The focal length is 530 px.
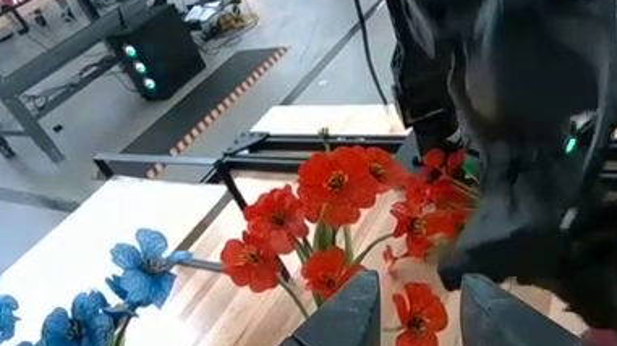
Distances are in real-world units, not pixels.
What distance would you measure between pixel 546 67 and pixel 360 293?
0.623 ft

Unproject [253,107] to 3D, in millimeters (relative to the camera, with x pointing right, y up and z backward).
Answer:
(-299, 368, -3092)

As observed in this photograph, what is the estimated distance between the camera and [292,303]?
0.596 meters

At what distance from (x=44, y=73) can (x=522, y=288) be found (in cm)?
348.3

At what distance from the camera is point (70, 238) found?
586 millimetres

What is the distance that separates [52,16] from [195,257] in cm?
374.0

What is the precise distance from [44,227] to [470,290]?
309.8 centimetres

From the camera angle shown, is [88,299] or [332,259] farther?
[332,259]

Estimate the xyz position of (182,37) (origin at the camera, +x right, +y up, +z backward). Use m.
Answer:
(-0.828, 0.900, -3.734)

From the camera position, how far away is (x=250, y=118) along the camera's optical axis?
2992 millimetres

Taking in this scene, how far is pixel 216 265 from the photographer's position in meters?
0.695

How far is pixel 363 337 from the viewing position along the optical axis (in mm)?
75

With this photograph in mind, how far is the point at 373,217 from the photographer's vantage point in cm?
66.2

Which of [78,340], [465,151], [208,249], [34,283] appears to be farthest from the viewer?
[208,249]

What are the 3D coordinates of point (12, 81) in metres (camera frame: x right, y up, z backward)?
(-1.685, 0.517, -3.299)

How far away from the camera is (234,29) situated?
434.2 centimetres

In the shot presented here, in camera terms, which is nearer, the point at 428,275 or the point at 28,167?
the point at 428,275

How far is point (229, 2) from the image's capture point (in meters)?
4.328

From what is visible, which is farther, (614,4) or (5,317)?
(614,4)

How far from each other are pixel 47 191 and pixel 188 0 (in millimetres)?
2068

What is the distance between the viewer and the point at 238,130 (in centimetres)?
292.8

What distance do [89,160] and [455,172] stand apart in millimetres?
3084

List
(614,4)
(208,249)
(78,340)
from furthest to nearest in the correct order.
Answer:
(614,4), (208,249), (78,340)
